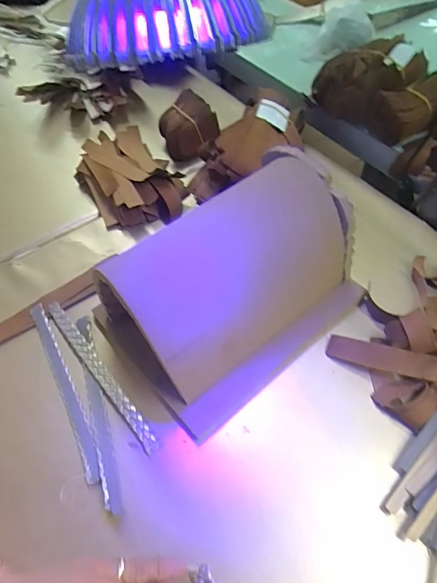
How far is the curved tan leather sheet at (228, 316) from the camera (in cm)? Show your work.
Opposite edges: (140, 371), (344, 197)
Physical size ≈ 22.2 cm
Size in the image = √((344 − 140)² + (371 − 197)²) = 268 px
Focal length ≈ 410 px
Depth = focal length × physical size / size in the image = 410 × 22.2 / 268 = 34.0 cm
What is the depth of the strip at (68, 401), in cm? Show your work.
Opposite edges: (39, 304), (98, 483)
Physical size ≈ 16.1 cm
Size in the image = √((98 − 39)² + (483 − 304)²) = 188 px
Depth = focal length × physical size / size in the image = 410 × 16.1 / 188 = 35.1 cm
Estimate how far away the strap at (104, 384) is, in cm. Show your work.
Opposite edges: (51, 304), (155, 451)
Physical size ≈ 15.5 cm
Size in the image = √((155 − 51)² + (451 − 304)²) = 180 px
Depth = focal length × physical size / size in the image = 410 × 15.5 / 180 = 35.3 cm
